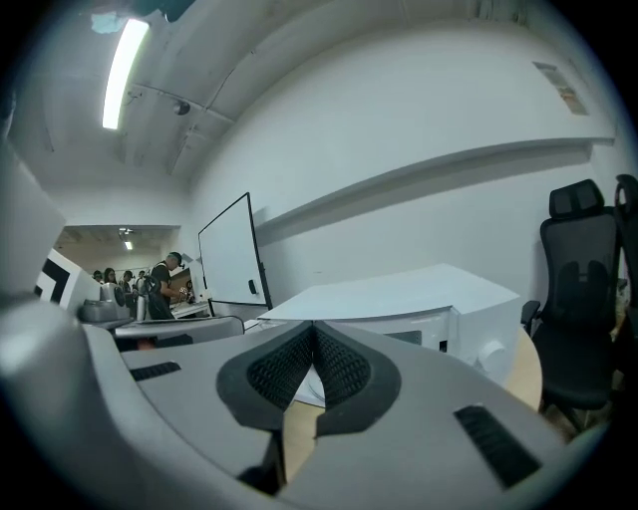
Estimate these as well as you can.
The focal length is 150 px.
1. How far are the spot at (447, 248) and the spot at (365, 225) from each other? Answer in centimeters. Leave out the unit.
50.5
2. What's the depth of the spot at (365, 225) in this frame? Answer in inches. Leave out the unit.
36.6
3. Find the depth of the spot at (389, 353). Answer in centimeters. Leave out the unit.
6.4
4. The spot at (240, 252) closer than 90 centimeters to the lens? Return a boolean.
false
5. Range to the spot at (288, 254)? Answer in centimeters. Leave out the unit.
126.0
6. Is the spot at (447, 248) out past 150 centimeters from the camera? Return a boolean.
false
